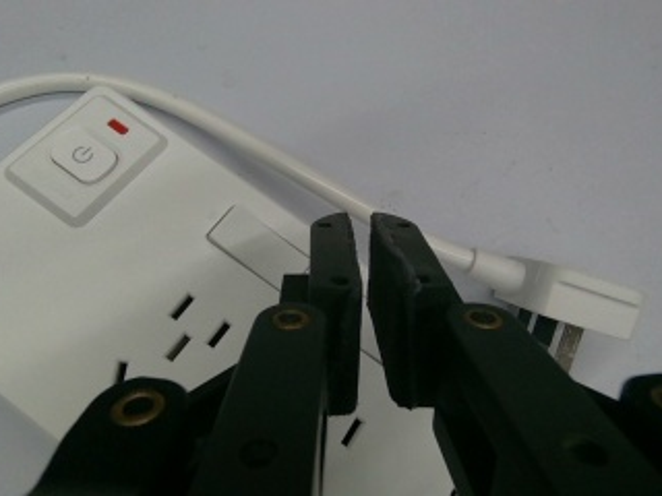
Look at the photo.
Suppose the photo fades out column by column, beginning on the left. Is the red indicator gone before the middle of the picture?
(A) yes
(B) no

A

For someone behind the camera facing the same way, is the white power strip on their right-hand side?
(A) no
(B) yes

A

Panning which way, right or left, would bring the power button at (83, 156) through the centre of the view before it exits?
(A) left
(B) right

A

